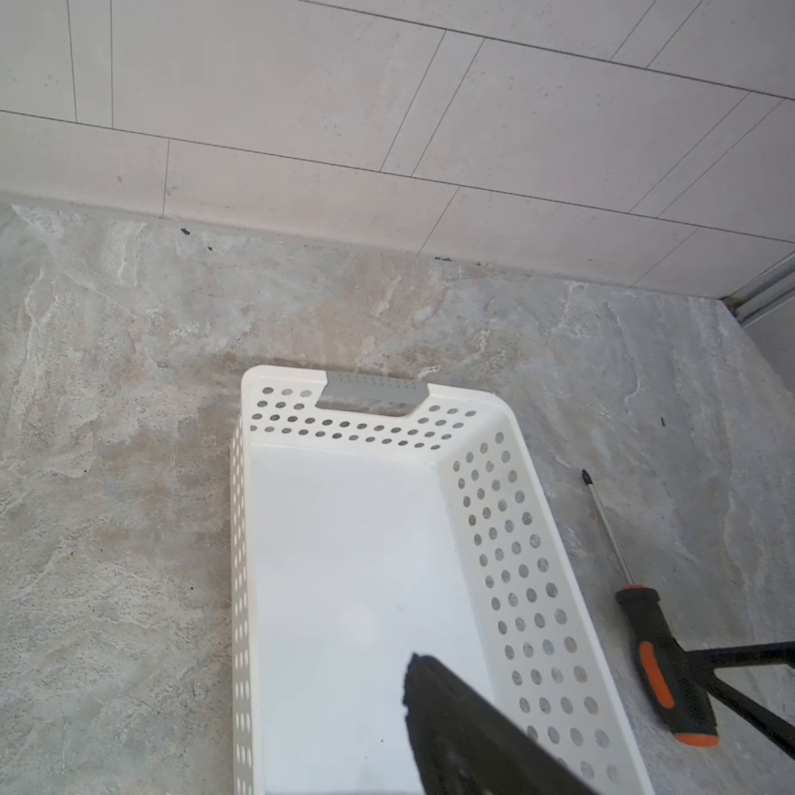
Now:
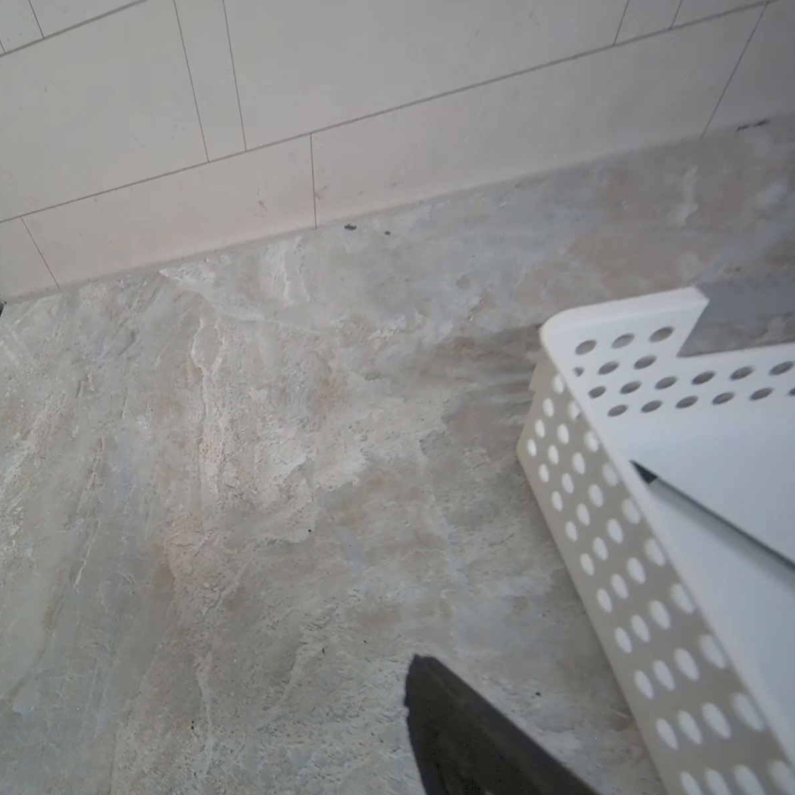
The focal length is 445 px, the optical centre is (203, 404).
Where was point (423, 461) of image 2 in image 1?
[176, 436]
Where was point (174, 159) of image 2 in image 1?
[44, 107]
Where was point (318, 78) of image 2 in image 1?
[184, 99]
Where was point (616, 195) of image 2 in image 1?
[355, 280]
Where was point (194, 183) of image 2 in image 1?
[60, 137]
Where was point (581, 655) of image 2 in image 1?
[221, 567]
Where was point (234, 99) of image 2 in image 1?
[110, 81]
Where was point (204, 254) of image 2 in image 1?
[58, 204]
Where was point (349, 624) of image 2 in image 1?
[94, 538]
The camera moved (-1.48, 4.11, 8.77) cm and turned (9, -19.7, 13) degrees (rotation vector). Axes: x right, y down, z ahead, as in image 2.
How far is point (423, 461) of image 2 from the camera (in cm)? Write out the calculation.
Same point in image 1: (176, 436)
Lens distortion: small
Corrected for the turn = (176, 436) rotated by (-9, 19.7, -13) degrees = (350, 498)
Disparity in x = 350 − 423 = -73 px
Pixels from centre = 350 − 203 = 147 px
Depth = (focal length × move right − pixels from centre × move ahead) ÷ disparity = (445 × (-1.48) − 147 × 8.77) ÷ (-73) = (-658.6 − 1289.19) ÷ (-73) = -1947.79 ÷ (-73) = 26.7 cm
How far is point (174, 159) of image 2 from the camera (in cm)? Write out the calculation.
Same point in image 1: (44, 107)
Lens distortion: small, but non-square pixels can throw off triangulation
Estimated depth ≈ 41.9 cm
